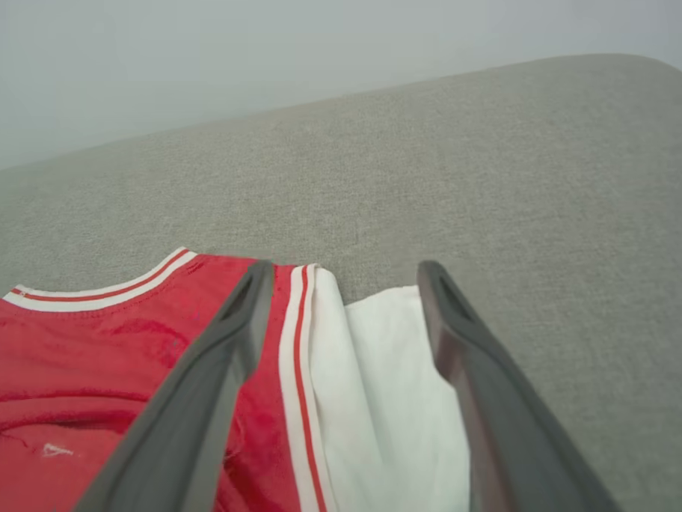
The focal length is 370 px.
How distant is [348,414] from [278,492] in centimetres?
4.4

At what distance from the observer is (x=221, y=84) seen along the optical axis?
0.58 m

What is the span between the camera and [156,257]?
26.8 centimetres

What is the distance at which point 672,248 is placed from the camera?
198mm

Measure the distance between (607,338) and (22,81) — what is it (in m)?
0.82

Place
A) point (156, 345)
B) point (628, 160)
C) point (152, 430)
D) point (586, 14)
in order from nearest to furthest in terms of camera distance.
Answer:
point (152, 430) → point (156, 345) → point (628, 160) → point (586, 14)

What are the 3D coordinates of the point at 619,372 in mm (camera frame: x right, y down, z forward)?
(129, 54, 165)

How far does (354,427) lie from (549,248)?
5.88 inches

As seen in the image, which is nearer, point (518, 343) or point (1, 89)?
point (518, 343)

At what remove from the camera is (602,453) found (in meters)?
0.15

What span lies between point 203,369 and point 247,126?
36.7 centimetres

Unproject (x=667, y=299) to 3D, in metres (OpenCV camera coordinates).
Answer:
(0.167, 0.022, 0.180)

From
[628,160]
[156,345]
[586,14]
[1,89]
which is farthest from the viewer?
[1,89]

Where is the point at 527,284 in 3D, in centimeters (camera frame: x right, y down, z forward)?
(10.3, 1.6, 20.1)

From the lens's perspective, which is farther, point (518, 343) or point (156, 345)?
point (156, 345)

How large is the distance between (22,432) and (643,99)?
48.3cm

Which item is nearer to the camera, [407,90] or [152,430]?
[152,430]

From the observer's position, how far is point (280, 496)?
6.15 inches

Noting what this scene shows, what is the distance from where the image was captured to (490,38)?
1.729 ft

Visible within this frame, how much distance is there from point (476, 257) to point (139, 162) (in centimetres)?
34.9

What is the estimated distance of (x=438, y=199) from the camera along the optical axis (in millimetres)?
252

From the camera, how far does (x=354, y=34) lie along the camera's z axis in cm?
52.4

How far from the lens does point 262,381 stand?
0.18 m
